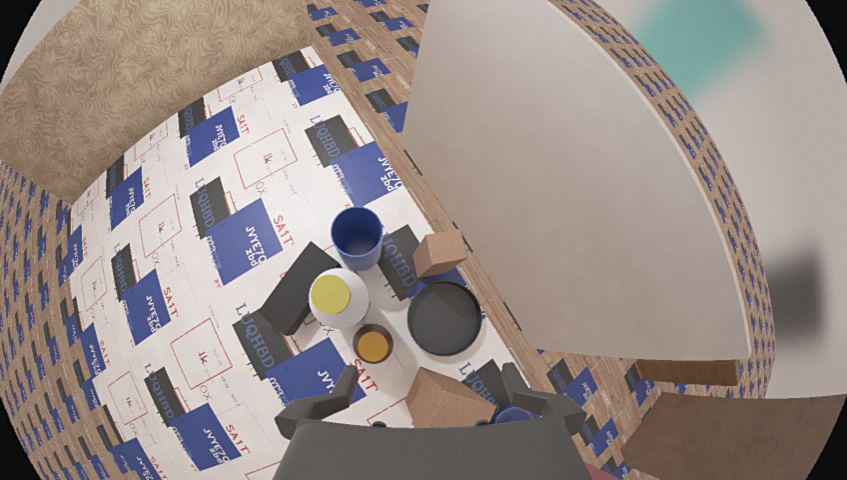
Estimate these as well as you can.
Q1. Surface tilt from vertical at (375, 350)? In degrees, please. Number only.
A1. 90

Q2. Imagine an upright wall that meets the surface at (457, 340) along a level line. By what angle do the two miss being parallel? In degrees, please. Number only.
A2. 90

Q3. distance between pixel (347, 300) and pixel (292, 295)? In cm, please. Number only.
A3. 15

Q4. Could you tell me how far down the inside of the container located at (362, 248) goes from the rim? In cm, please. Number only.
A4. 9

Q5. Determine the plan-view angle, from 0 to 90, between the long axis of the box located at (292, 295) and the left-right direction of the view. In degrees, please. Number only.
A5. 56

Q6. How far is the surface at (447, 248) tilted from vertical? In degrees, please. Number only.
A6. 90

